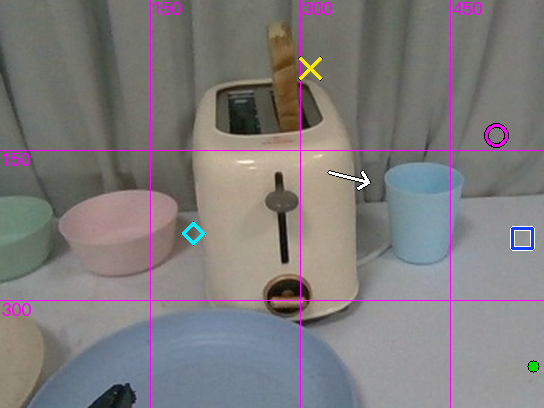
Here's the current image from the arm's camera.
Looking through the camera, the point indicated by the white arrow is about 28.4 inches away.
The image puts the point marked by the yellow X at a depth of 25.1 inches.
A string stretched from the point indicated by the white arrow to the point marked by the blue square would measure 7.2 inches.
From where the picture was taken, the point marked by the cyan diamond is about 27.4 inches away.
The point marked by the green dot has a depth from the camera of 18.5 inches.
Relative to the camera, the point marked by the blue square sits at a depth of 25.4 inches.
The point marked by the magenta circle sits 27.3 inches from the camera.
